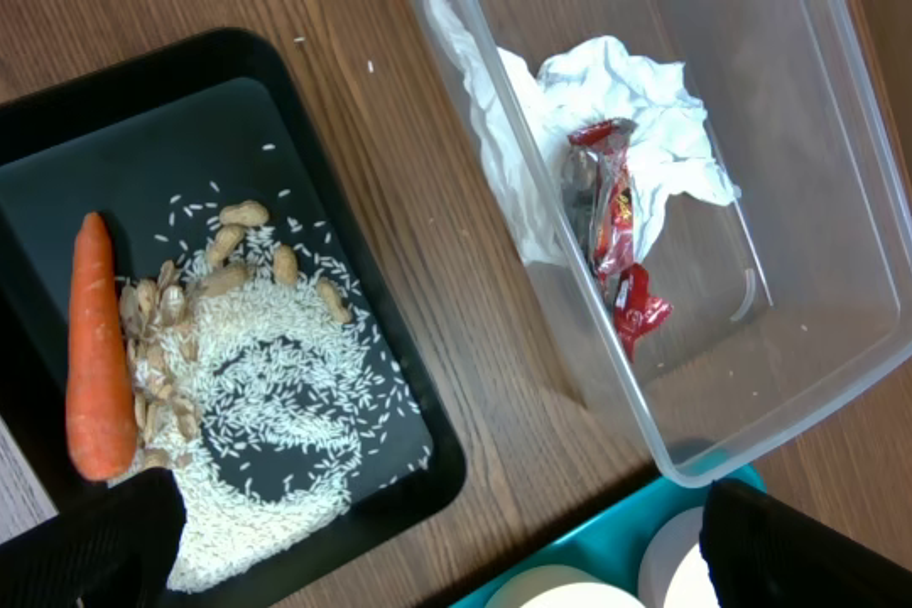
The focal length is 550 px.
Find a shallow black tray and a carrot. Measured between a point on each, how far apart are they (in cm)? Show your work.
Shallow black tray: pixel (5, 328), depth ≈ 27.6 cm
Carrot: pixel (102, 431), depth ≈ 26.9 cm
Offset across the image ≈ 7.4 cm
Depth offset = 27.6 − 26.9 = 0.7 cm
Straight-line distance = √(offset across the image² + depth offset²) = √(7.4² + 0.7²) = 7.4 cm
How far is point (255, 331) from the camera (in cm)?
30.7
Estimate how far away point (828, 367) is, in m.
0.311
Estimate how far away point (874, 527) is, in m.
0.429
